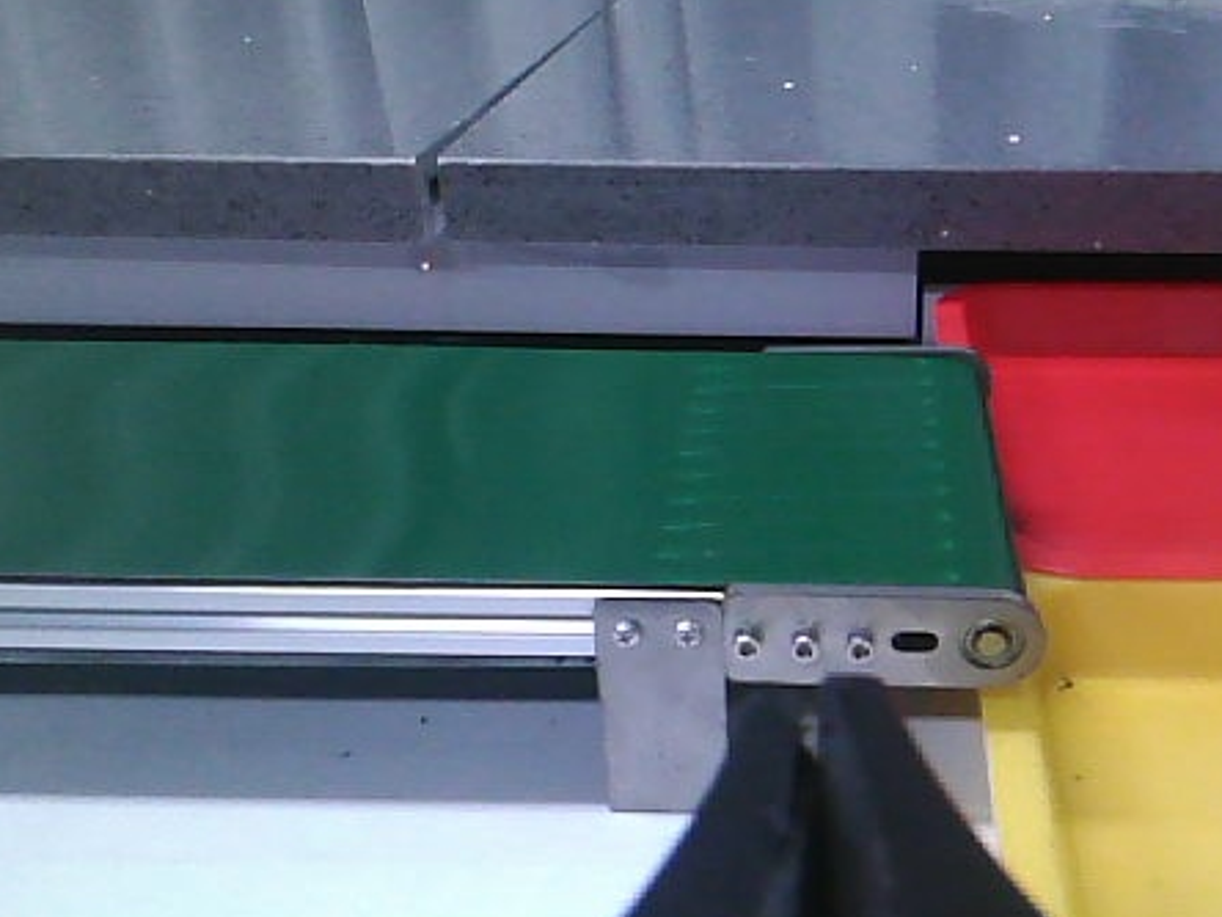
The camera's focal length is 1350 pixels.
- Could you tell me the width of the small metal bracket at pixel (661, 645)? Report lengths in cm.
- around 3.2 centimetres
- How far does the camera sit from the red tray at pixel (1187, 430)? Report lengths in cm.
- around 56.5 centimetres
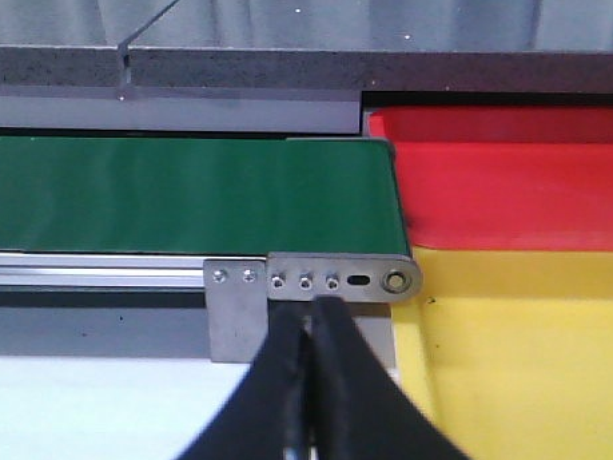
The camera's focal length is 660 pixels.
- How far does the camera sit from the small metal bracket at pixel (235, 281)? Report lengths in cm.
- around 34.6 centimetres
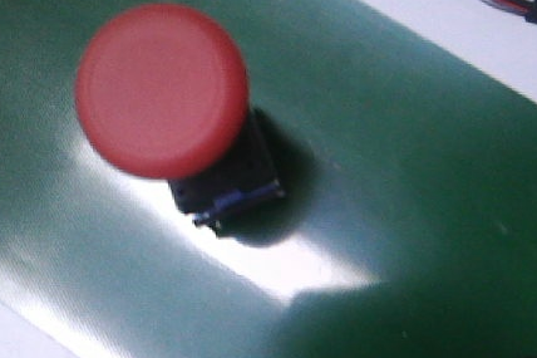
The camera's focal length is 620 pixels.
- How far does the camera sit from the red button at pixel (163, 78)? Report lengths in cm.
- around 13.3 centimetres
